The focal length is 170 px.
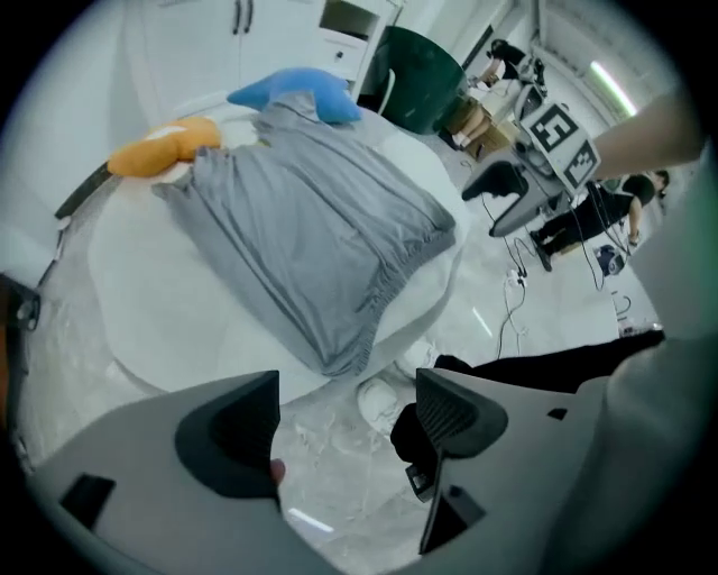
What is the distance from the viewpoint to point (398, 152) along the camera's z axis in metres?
0.389

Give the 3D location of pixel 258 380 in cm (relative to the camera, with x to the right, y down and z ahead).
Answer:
(-4.3, 3.8, 6.2)

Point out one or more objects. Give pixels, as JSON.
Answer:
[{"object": "orange soft toy", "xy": [168, 146]}]

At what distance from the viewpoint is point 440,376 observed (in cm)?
7.0

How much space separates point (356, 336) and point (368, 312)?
40 mm

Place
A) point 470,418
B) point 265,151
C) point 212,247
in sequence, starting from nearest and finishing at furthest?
point 470,418 < point 212,247 < point 265,151

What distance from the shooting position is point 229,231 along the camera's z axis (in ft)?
0.617

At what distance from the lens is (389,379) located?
0.414 meters

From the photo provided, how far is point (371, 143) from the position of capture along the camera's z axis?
1.298 feet

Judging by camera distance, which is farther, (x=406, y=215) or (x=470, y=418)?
(x=406, y=215)

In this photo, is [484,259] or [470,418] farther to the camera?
[484,259]

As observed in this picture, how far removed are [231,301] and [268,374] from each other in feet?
0.496

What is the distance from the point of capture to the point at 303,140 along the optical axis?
0.802 feet

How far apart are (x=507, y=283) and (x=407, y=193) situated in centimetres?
90.8

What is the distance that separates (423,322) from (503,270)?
2.926ft

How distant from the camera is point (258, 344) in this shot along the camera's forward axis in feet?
0.576

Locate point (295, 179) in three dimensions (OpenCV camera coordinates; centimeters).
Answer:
(-9.6, -17.4, 22.3)

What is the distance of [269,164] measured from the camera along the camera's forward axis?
21.9cm
